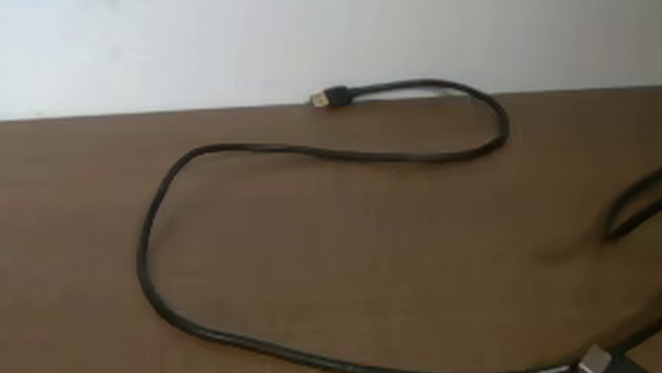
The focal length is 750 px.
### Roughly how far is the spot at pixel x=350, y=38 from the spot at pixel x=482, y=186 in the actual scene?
17.7 cm

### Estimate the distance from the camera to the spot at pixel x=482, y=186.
51.2 cm

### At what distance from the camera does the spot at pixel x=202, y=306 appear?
39.2 cm

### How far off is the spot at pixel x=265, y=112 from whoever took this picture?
61.5 cm

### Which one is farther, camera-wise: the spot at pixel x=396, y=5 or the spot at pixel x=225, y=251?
The spot at pixel x=396, y=5

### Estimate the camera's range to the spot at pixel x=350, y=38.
61.5 cm

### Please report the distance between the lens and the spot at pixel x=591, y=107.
63.0 cm

